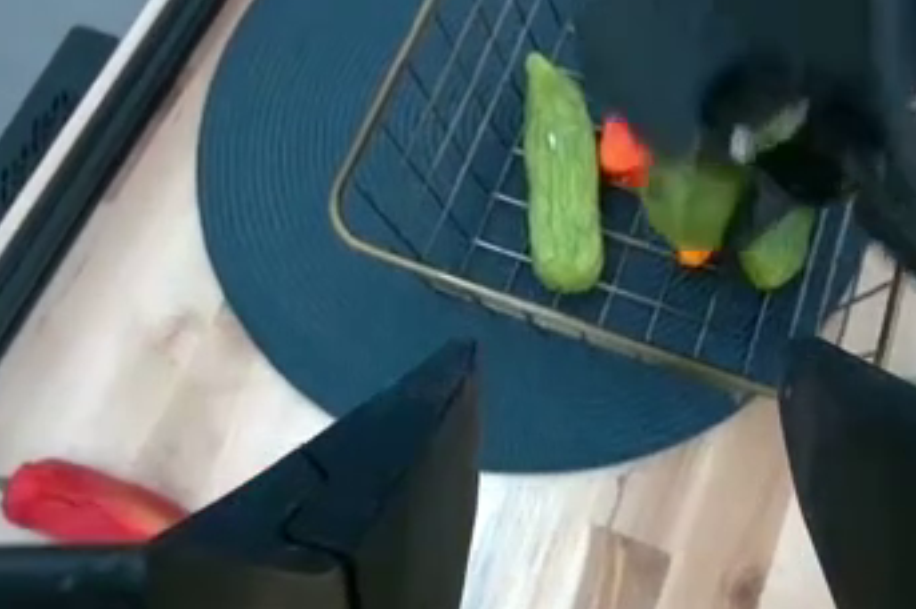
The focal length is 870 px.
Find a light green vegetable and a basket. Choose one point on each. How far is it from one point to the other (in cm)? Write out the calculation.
Light green vegetable: pixel (556, 113), depth: about 45.2 cm
Basket: pixel (425, 207), depth: about 47.5 cm
Offset across the image: about 8.6 cm
Depth offset = 47.5 - 45.2 = 2.3 cm
Distance = sqrt(offset across the image^2 + depth offset^2) = sqrt(8.6^2 + 2.3^2) = 8.9 cm
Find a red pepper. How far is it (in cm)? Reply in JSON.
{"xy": [70, 500], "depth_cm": 39.5}
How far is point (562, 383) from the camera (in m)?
0.438
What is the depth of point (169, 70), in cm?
50.4
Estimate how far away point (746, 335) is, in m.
0.444
